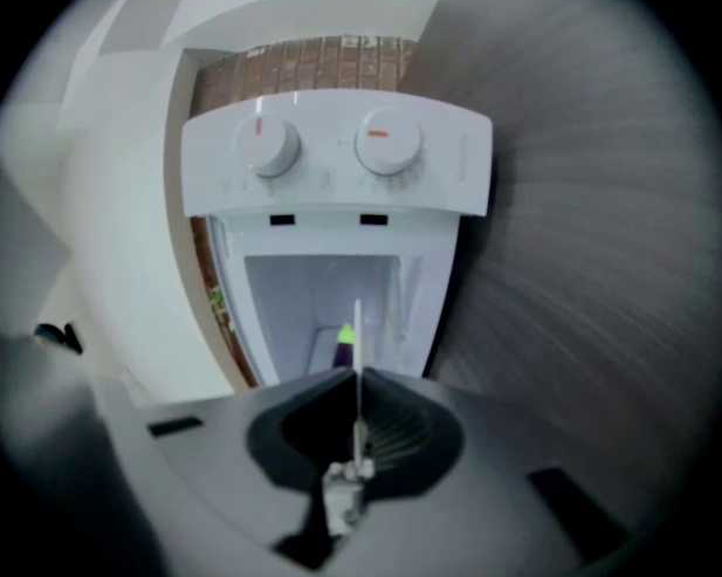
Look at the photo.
Of pixel (270, 210) and pixel (253, 331), the one in front from the camera's view is pixel (270, 210).
From the look of it, pixel (261, 352) is 0.200m from the camera.
Between pixel (432, 145) and pixel (277, 301), the one lying at greater depth is pixel (277, 301).
